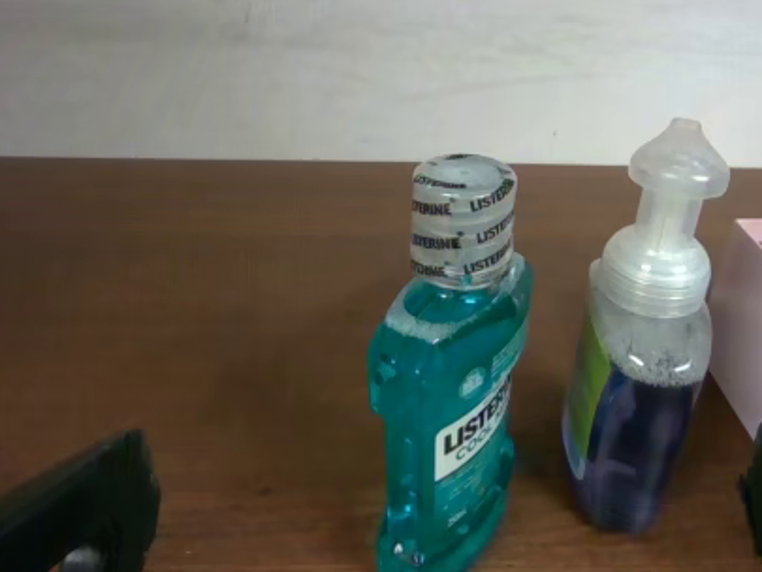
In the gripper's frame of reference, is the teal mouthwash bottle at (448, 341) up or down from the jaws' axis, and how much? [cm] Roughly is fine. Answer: 3 down
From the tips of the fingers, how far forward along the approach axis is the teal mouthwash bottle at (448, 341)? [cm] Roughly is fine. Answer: 8
